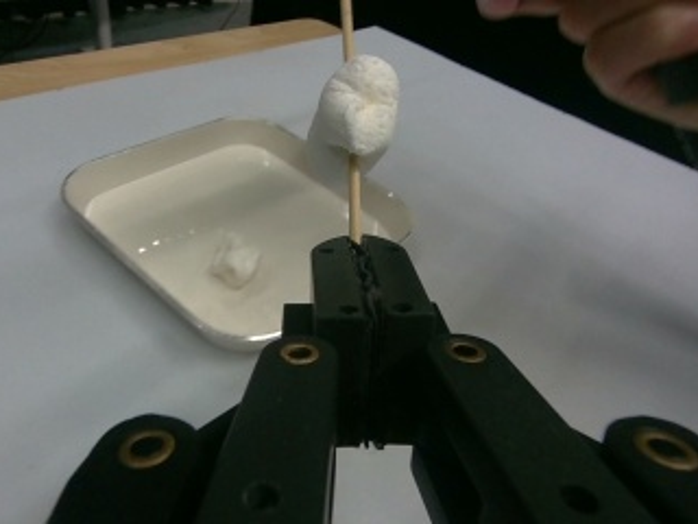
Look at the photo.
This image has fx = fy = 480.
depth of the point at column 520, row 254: 30.9 cm
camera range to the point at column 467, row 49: 82.1 cm
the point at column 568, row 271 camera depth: 30.8 cm
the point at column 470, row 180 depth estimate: 36.3 cm
